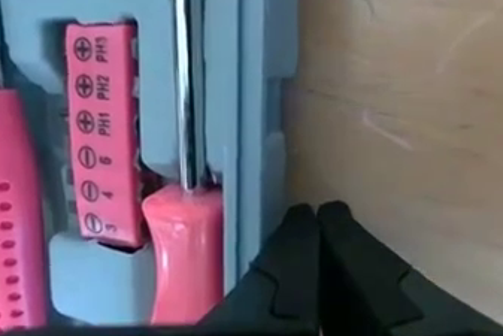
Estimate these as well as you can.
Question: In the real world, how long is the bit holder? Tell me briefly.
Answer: Somewhere around 0.047m.

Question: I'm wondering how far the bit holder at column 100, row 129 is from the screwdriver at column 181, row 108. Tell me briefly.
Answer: 0.020m or so.

